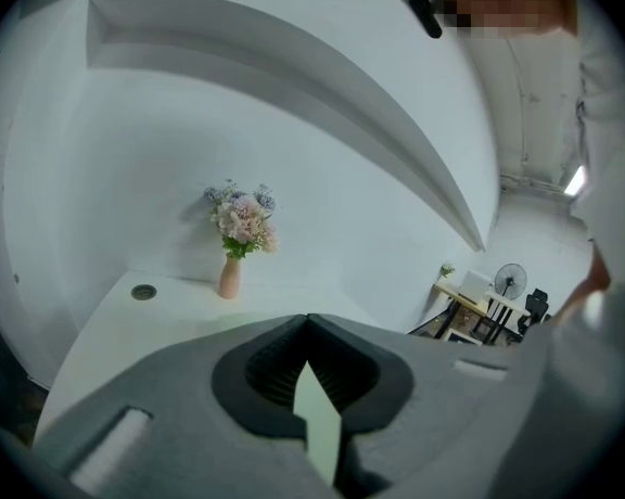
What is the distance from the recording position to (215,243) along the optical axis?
44.7 cm

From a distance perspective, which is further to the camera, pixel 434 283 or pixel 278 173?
pixel 434 283

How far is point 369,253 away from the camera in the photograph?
788 mm

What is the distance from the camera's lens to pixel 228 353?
6.3 centimetres

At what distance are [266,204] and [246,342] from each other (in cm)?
36.5

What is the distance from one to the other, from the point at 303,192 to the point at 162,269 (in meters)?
0.51

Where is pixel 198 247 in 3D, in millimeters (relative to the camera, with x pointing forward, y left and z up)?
(426, 339, 1)

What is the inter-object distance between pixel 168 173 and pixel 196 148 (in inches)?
3.99

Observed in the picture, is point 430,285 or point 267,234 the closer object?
point 267,234

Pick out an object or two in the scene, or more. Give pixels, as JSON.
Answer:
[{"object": "folder", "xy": [318, 422]}]

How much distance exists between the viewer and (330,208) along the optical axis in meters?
0.59

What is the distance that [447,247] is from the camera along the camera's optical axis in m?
1.39

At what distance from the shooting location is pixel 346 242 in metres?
0.69

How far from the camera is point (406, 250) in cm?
95.9

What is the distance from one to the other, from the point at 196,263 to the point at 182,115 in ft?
1.39

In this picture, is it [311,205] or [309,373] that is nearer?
[309,373]

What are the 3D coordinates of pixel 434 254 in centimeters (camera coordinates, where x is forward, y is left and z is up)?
(124.6, -106.0, -5.6)

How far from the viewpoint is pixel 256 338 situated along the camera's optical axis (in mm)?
78
